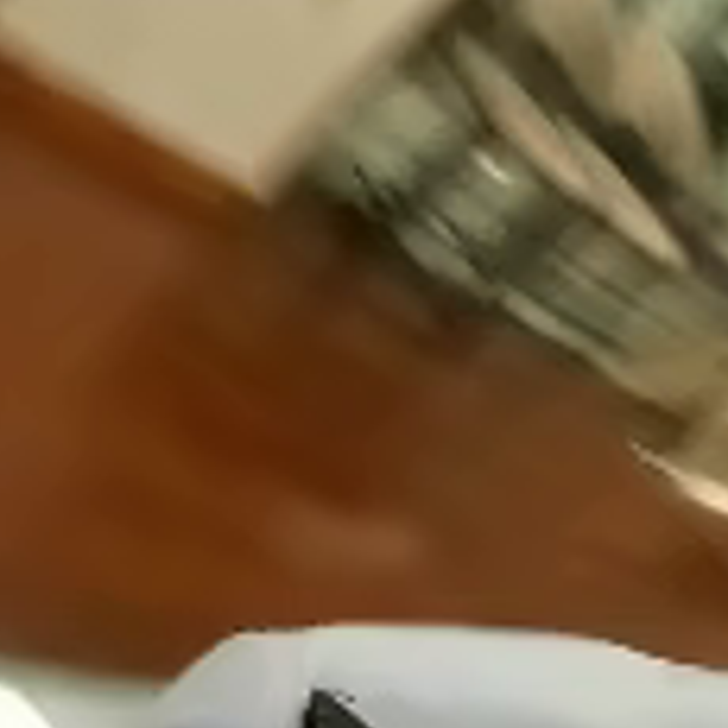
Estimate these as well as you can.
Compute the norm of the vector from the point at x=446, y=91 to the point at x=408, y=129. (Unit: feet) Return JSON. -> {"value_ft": 0.4}
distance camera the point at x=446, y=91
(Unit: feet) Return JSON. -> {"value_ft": 11.1}
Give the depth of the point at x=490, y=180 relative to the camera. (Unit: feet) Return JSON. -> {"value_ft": 11.5}
